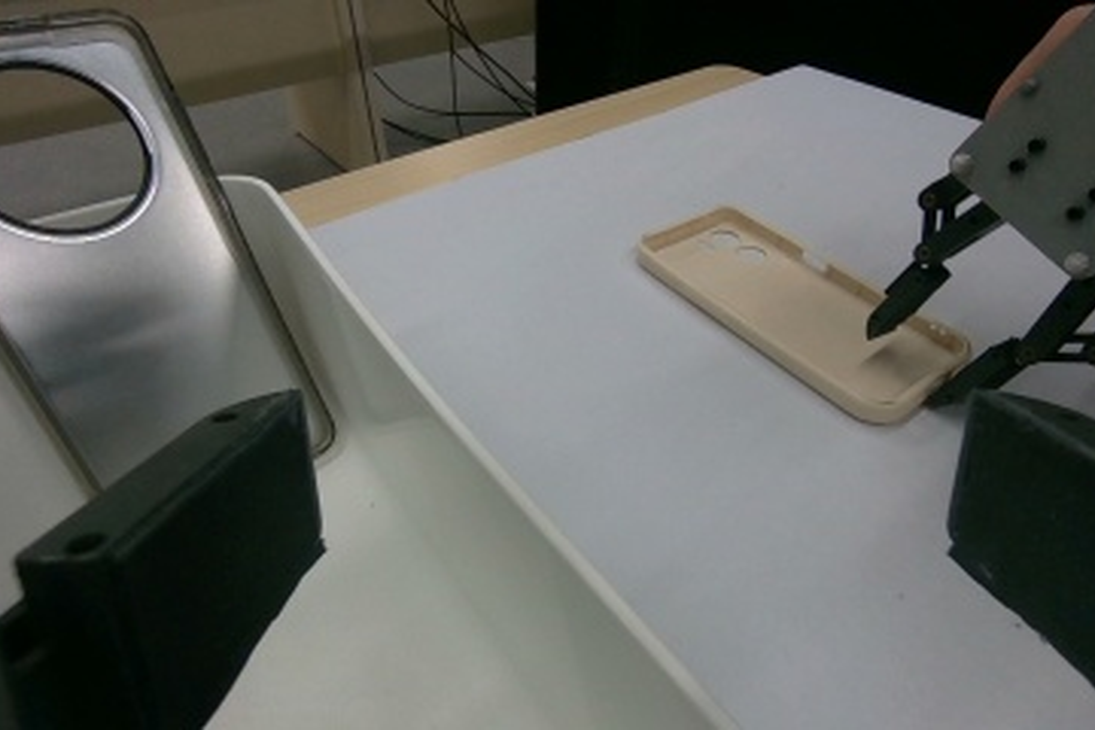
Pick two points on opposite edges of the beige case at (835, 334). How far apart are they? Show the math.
True size: about 17.0 cm
Endpoints: (655, 233), (933, 389)
Size in pixels = sqrt((933 - 655)^2 + (389 - 233)^2) = 319 px
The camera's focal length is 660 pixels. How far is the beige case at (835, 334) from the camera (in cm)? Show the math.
Distance = focal length * true size / size in pixels = 660 * 17.0 / 319 = 35.2 cm
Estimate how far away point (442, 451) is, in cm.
16.8
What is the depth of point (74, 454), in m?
0.213
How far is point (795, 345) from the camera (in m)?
0.327
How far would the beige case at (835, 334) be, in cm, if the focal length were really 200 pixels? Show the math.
Distance = focal length * true size / size in pixels = 200 * 17.0 / 319 = 10.7 cm
